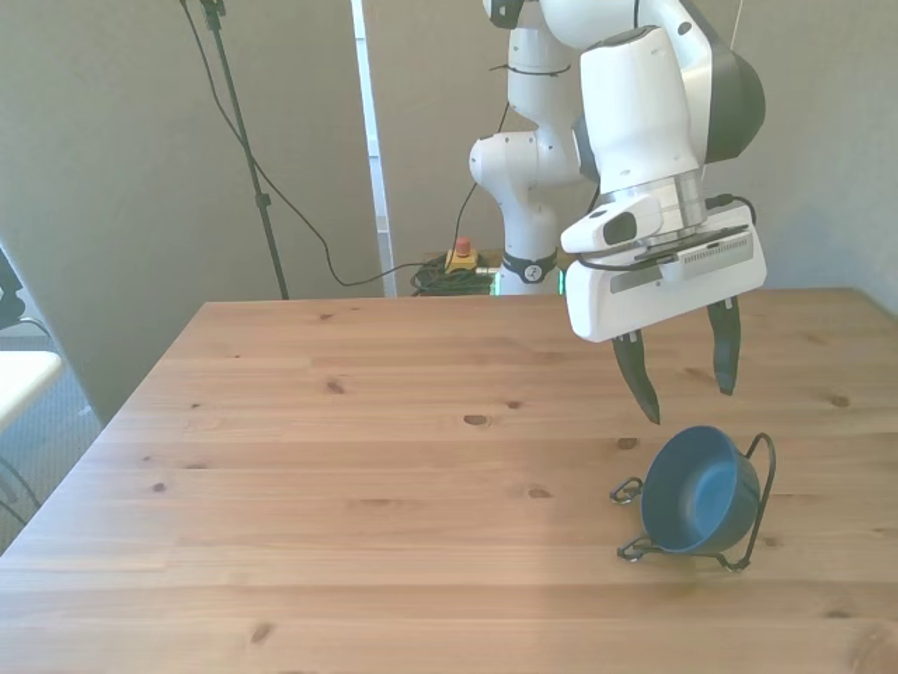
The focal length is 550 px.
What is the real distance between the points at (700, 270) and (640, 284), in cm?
6.4
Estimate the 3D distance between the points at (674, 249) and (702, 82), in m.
0.171
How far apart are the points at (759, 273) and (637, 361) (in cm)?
14.8
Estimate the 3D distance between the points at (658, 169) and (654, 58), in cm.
8.8
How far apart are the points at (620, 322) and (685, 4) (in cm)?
36.3
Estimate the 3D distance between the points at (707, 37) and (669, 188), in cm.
21.6
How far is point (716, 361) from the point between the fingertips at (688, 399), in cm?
4.8
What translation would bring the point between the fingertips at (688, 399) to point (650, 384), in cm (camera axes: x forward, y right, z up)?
-2.6, -4.7, 1.8
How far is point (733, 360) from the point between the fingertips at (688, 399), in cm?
5.8
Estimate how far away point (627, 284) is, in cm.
49.8
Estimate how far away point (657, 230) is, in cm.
47.5
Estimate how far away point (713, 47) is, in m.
0.552
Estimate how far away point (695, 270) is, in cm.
51.3
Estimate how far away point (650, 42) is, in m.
0.453
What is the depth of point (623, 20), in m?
0.634
